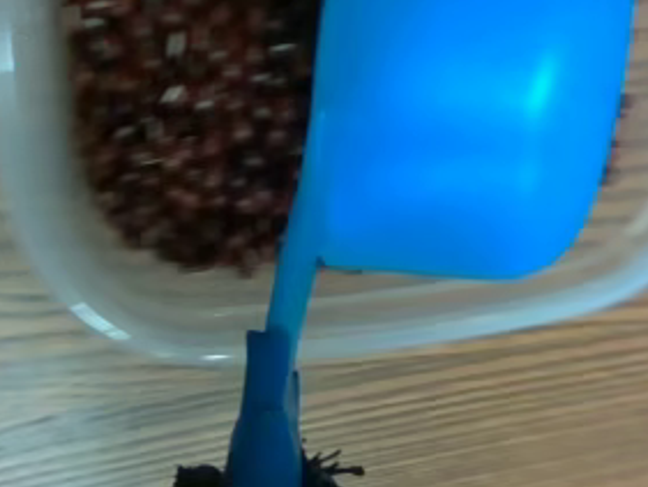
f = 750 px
The camera depth at the surface at (139,130) is 16.1 cm.
The camera depth at the surface at (220,483) is 8.1 cm.
The offset in depth of the surface at (441,460) relative to the surface at (1,446) is 5.2 cm.
From the surface at (139,130) to the surface at (220,483) it is 9.9 cm.
The estimated depth of the surface at (614,243) from the camera is 26.7 cm.
